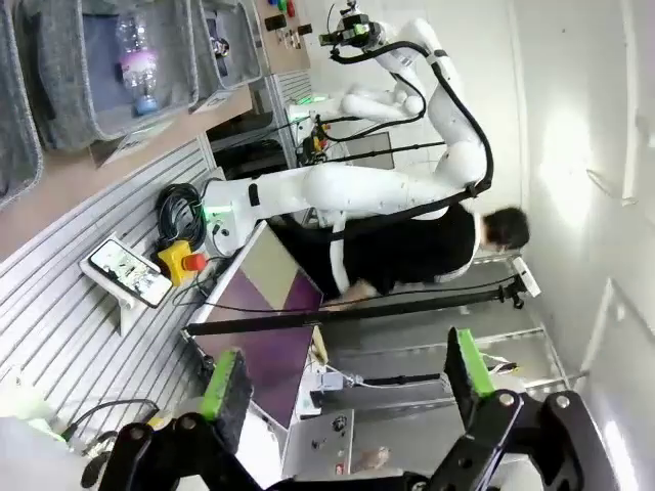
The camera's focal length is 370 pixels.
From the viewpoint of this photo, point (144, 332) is 668 mm away.
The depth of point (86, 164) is 405 mm.
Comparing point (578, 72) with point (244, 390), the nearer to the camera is point (244, 390).
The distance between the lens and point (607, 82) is 1594 mm.
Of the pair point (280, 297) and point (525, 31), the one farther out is point (525, 31).
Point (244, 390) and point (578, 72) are 2758 mm apart.
